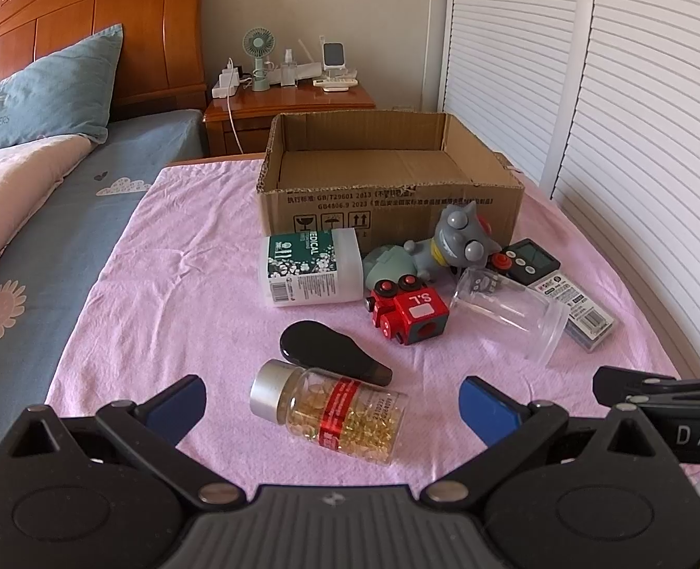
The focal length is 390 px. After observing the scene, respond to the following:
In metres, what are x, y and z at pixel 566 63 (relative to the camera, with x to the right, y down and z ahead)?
(0.457, -0.460, 0.622)

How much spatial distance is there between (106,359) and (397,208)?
286mm

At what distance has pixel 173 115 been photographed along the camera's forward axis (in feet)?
3.24

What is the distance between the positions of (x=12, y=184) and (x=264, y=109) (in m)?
0.67

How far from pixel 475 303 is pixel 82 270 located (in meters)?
0.53

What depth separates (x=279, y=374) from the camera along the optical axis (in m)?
0.23

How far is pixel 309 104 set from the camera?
974mm

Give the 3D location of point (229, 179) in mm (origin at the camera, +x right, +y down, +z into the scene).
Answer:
(-165, -145, 503)

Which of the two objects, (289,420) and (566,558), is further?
(289,420)

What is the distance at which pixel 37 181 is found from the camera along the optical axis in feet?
1.99

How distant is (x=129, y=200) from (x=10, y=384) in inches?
16.64

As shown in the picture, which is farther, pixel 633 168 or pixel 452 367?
pixel 633 168

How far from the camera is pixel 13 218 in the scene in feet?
1.74

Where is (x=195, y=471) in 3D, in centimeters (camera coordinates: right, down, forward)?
(-2.9, 3.6, 6.4)

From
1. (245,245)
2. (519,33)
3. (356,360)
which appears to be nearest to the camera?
(356,360)

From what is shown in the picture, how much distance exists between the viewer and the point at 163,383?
0.864ft

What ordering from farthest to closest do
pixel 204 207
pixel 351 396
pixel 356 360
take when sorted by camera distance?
pixel 204 207 → pixel 356 360 → pixel 351 396

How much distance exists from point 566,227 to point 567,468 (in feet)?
1.44

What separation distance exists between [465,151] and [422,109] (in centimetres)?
106.8

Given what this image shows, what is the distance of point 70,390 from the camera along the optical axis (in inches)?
9.69

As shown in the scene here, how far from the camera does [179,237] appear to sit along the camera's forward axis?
403 mm

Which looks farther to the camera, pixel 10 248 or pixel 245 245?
pixel 10 248

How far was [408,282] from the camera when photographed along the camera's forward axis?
30.8 cm
